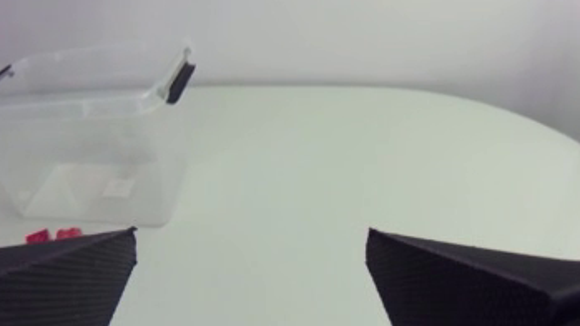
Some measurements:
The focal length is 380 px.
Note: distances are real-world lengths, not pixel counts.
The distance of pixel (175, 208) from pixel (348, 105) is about 37.4 cm.
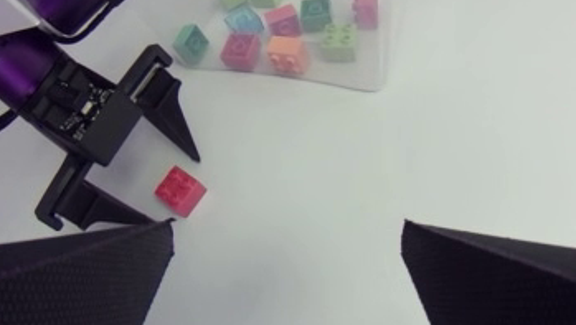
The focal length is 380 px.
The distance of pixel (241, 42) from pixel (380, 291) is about 23.1 cm.
